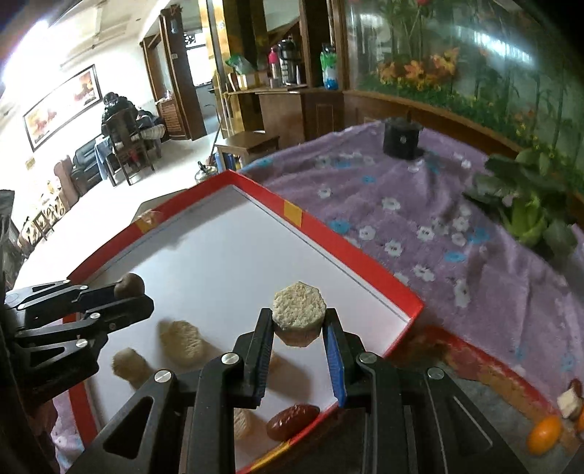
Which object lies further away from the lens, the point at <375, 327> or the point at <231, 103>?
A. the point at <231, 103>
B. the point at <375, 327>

A

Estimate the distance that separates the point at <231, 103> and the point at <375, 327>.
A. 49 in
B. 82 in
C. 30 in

B

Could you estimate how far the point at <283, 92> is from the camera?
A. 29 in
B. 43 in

B

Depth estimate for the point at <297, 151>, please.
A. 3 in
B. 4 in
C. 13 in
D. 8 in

C

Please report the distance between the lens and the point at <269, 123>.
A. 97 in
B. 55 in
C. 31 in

B

